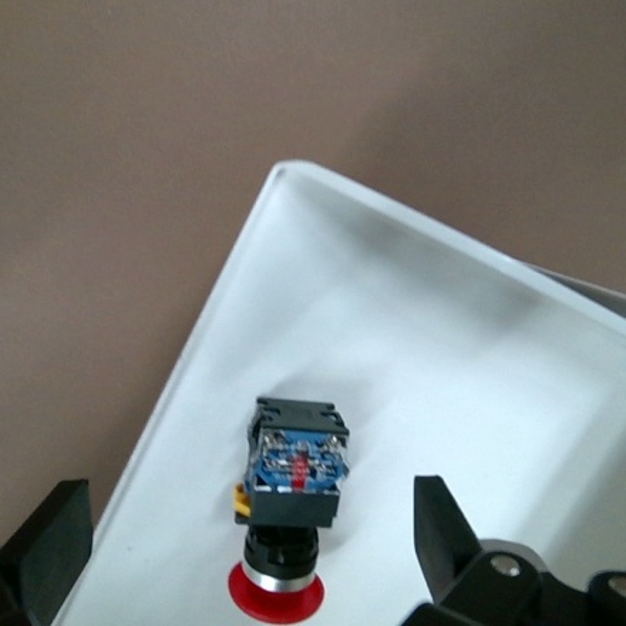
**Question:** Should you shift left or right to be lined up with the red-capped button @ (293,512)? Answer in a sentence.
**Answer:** The side of the gripper that the red-capped button @ (293,512) is on is the right.

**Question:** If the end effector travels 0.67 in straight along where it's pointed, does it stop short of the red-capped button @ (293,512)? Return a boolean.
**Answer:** true

